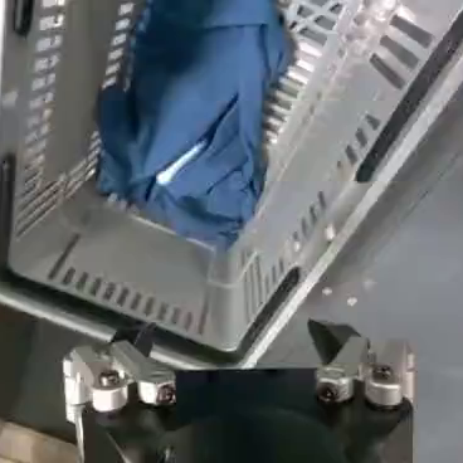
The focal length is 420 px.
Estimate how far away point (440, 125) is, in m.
0.474
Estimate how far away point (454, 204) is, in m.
0.526
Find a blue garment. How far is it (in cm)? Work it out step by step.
Pixel: (211, 48)
Opposite edges: (102, 92), (261, 127)
Span in pixels = sqrt((261 - 102)^2 + (127 - 92)^2) = 163 px
Actual span: about 17.5 cm
Depth = focal length * actual span / span in pixels = 420 * 17.5 / 163 = 45.1 cm
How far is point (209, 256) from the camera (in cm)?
53.8
